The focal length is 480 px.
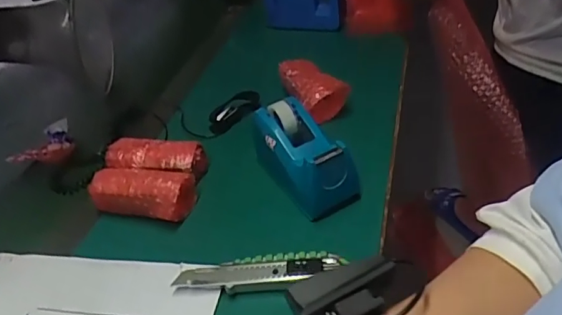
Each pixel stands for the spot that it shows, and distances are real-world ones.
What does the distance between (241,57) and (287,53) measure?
0.118 meters

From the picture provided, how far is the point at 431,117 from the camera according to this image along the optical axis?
34.19 inches

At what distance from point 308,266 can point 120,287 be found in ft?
0.573

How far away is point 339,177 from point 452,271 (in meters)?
0.158

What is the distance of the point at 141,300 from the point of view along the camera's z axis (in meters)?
0.431

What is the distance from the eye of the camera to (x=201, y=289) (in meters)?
0.424

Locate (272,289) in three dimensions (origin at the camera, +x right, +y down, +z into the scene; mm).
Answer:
(-7, 117, 419)

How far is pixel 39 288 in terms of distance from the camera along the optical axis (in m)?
0.452

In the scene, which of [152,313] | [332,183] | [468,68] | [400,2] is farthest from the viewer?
[400,2]

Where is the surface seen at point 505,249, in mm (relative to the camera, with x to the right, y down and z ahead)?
(158, 65, 323)

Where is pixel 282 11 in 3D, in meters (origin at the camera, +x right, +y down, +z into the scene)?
(0.005, -0.249, 0.824)

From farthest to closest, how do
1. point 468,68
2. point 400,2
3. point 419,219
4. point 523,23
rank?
point 419,219 > point 400,2 > point 468,68 > point 523,23

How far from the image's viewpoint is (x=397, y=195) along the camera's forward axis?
4.468 ft

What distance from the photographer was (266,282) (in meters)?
0.416

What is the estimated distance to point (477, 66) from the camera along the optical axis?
26.13 inches

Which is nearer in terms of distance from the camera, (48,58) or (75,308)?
(75,308)

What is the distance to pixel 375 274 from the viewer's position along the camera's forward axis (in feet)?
0.976

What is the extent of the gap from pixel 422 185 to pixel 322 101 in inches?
38.34

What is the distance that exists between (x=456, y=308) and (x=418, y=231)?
3.483ft

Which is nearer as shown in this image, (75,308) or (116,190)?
(75,308)

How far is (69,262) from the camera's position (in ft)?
1.554

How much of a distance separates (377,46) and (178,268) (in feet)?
1.919

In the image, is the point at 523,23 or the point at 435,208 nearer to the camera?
the point at 523,23
